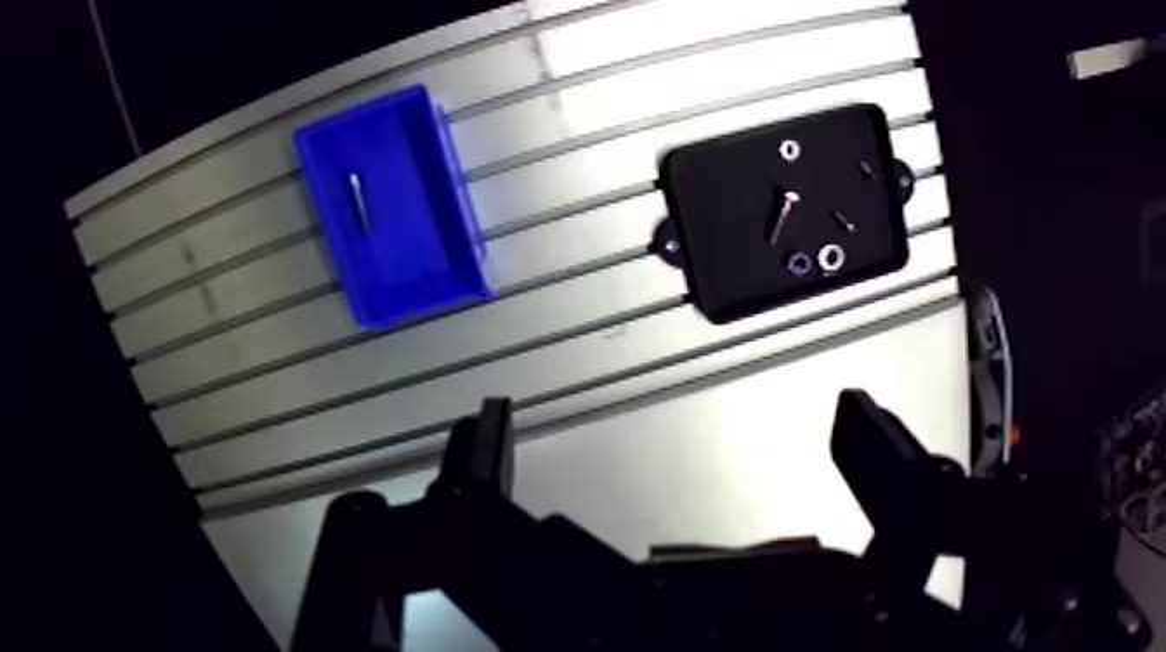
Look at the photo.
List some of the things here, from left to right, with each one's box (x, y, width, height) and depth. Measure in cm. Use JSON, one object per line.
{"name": "blue plastic bin", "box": [295, 85, 198, 244], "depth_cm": 51.3}
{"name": "metal nut", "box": [786, 251, 28, 26], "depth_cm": 53.9}
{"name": "metal nut", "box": [817, 243, 28, 31], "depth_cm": 54.2}

